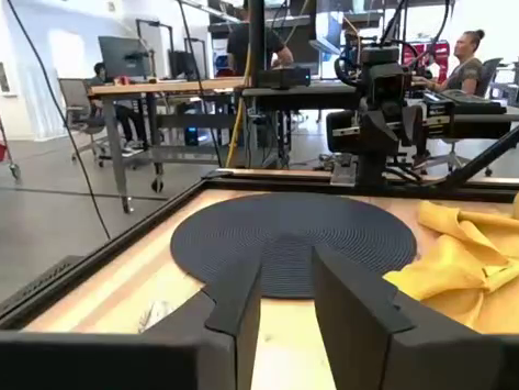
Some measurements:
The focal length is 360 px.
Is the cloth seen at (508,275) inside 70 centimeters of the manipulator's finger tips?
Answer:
yes
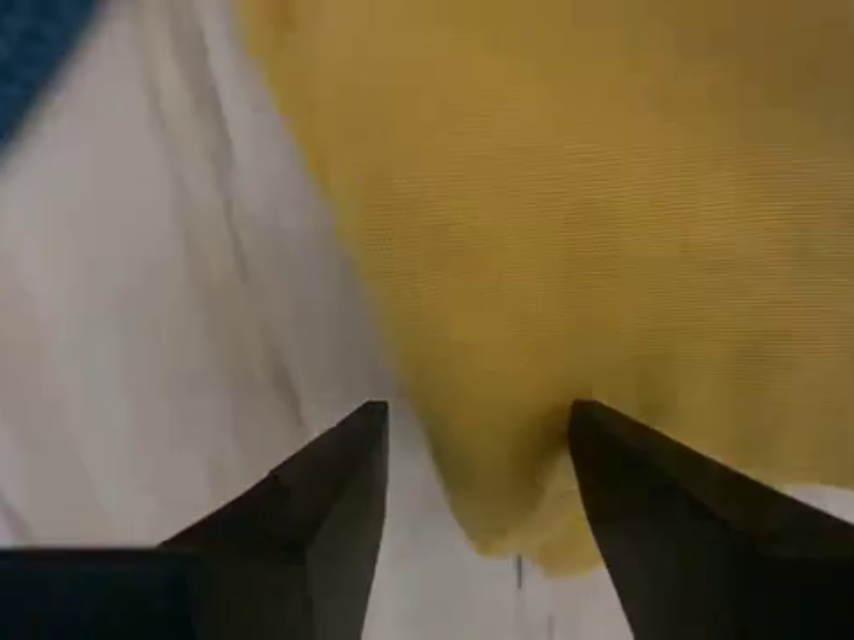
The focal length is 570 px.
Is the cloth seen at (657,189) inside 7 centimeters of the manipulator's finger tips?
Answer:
yes
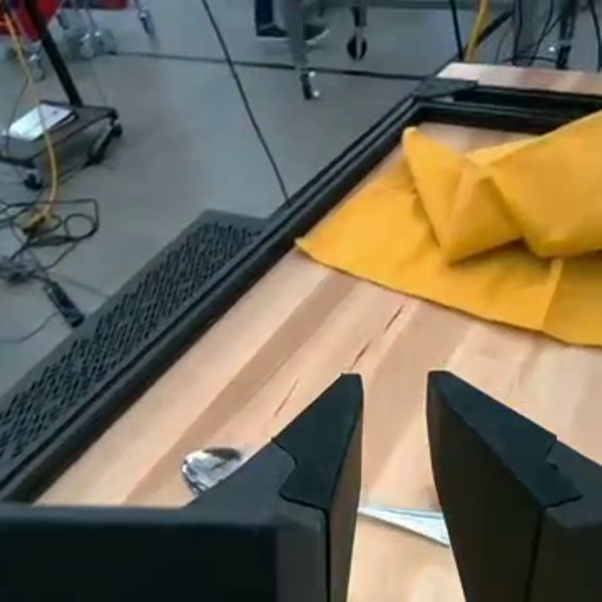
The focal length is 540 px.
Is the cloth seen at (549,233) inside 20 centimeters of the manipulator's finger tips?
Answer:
no
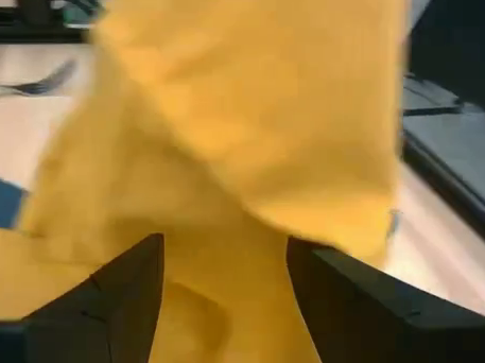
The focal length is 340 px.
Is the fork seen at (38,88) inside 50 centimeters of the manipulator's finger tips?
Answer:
yes
